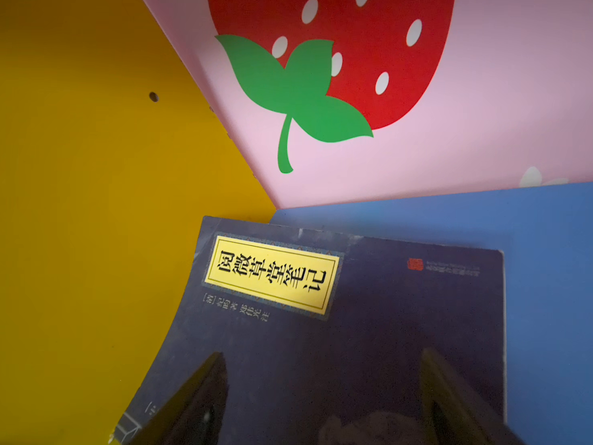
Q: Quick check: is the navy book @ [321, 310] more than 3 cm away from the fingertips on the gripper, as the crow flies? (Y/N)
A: Y
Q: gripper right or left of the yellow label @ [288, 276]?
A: right
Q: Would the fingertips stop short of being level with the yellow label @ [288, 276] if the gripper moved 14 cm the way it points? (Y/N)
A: N
